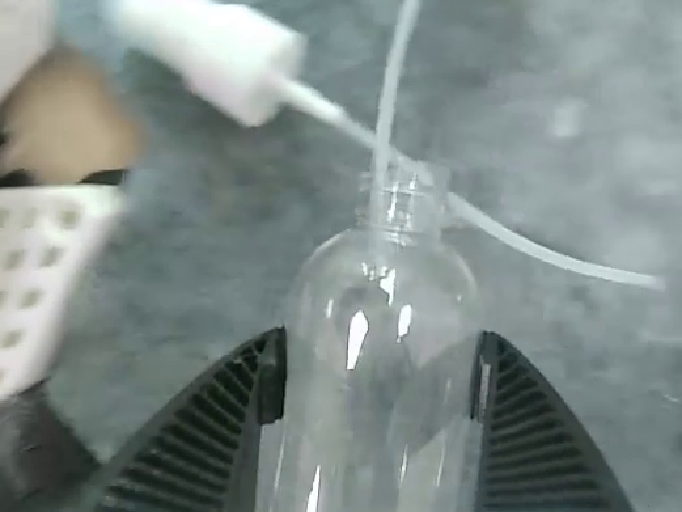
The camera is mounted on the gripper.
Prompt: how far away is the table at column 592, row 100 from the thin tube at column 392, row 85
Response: 50 millimetres

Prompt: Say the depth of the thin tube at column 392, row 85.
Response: 150 millimetres

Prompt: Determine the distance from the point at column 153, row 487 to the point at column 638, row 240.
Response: 125 millimetres

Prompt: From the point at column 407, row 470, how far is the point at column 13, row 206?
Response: 115 millimetres

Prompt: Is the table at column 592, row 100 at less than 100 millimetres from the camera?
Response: No

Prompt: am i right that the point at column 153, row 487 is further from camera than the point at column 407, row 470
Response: No

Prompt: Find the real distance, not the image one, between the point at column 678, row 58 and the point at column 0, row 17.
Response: 152 millimetres

